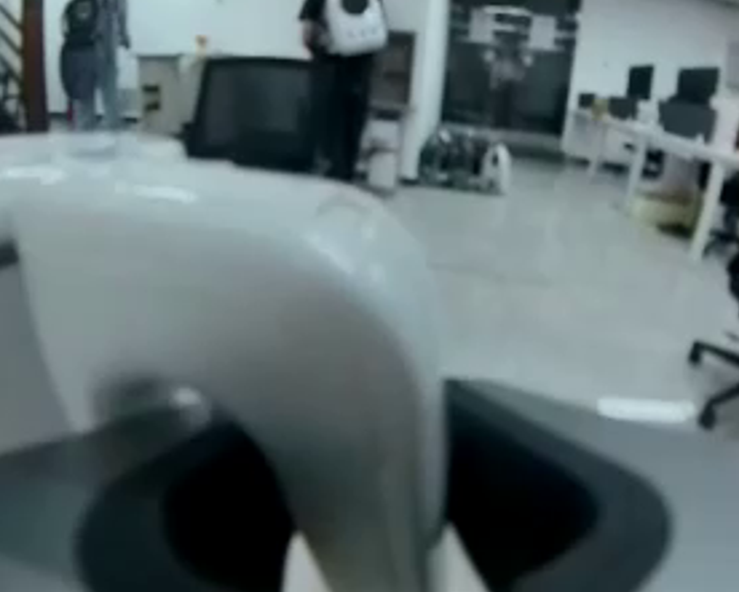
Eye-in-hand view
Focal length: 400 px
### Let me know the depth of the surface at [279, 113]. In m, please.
1.174 m.

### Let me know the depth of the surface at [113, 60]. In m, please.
2.166 m.

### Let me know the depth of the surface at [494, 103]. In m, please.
4.735 m.

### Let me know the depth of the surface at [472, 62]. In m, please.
4.511 m.

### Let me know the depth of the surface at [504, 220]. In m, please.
2.712 m.

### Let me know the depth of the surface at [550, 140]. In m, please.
4.839 m.

